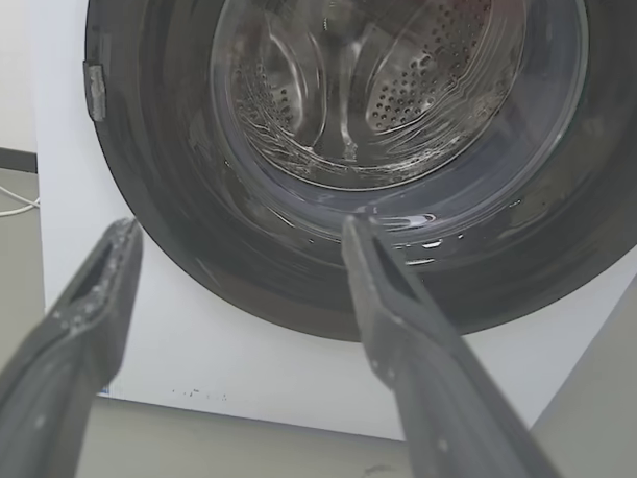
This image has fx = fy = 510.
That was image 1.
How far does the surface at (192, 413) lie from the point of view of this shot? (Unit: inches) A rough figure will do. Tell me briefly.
27 inches or so.
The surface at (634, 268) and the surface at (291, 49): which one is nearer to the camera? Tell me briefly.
Going with the surface at (291, 49).
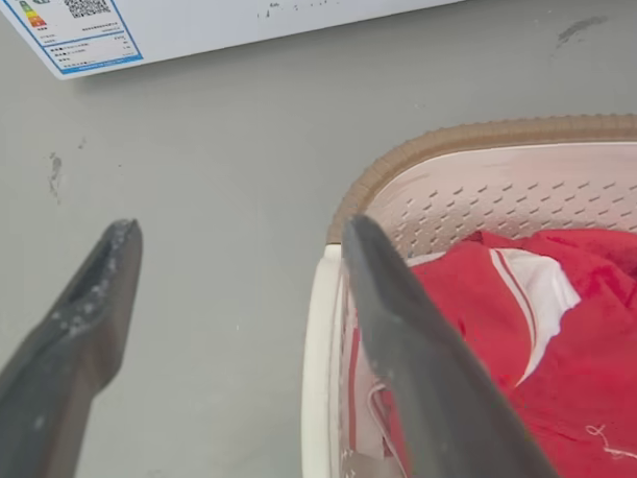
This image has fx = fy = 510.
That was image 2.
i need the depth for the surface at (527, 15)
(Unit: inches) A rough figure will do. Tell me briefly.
17 inches from the camera.
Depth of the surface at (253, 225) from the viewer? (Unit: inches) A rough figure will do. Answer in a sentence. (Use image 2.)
It's roughly 15 inches from the lens.
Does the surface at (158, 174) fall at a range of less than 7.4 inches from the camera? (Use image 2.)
no
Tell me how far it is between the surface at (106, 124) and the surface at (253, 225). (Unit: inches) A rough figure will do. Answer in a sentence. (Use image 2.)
That's roughly 6 inches.
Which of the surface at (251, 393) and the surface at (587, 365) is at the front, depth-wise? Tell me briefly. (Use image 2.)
the surface at (587, 365)
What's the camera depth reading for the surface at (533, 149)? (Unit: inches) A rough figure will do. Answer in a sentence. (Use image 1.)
That's 18 inches.
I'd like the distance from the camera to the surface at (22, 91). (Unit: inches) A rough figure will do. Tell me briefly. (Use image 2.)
Roughly 17 inches.
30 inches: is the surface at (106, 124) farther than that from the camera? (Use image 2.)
no
